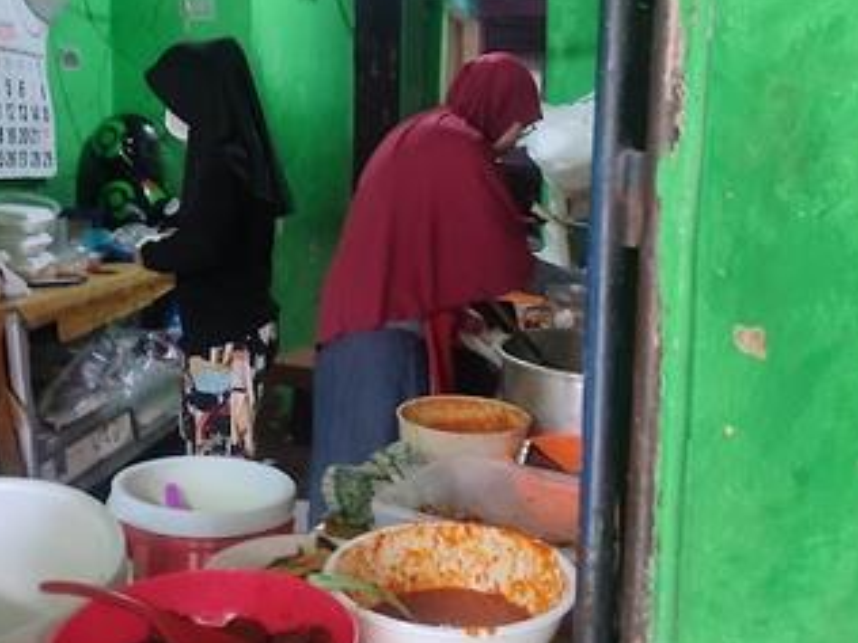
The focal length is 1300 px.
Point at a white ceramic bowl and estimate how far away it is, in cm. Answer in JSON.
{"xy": [471, 571], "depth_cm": 144.6}
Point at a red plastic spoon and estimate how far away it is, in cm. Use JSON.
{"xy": [175, 625], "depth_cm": 122.0}
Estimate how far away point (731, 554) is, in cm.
109.0
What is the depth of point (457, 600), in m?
1.422
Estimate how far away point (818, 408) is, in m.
1.062
